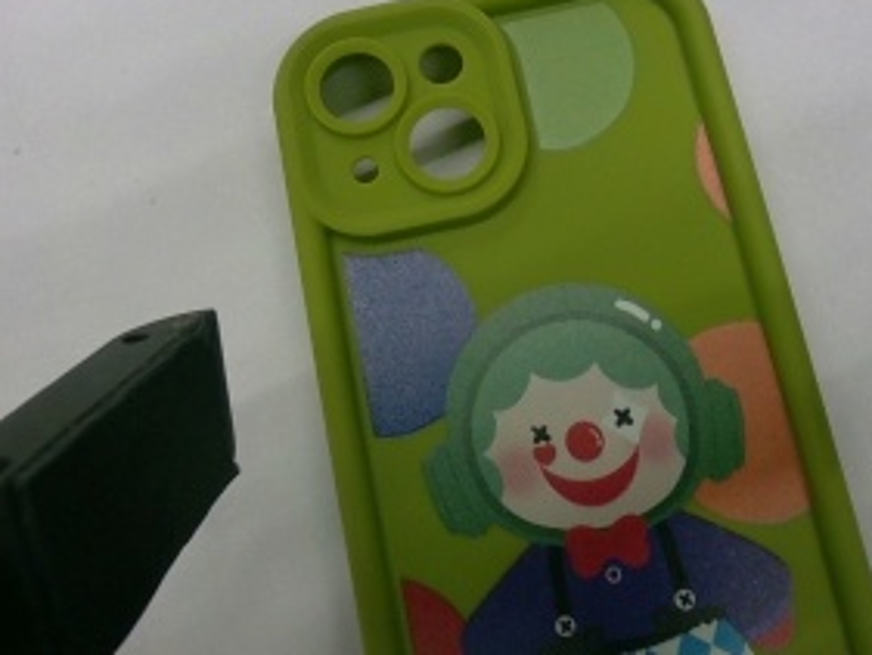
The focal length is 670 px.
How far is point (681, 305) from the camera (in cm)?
10.7
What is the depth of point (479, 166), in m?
0.11
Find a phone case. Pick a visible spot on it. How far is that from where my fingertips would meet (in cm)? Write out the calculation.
Where the fingertips would meet: at (563, 322), depth ≈ 11.2 cm
Phone case: at (597, 501), depth ≈ 10.1 cm
Ahead = object depth − fingertip depth = 10.1 − 11.2 = -1.1 cm
Right of the fingertips ≈ 0.4 cm
Down from the fingertips ≈ 2.7 cm
Total distance = √(ahead² + right² + down²) = √((-1.1)² + 0.4² + 2.7²) = 2.9 cm
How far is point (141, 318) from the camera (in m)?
0.12
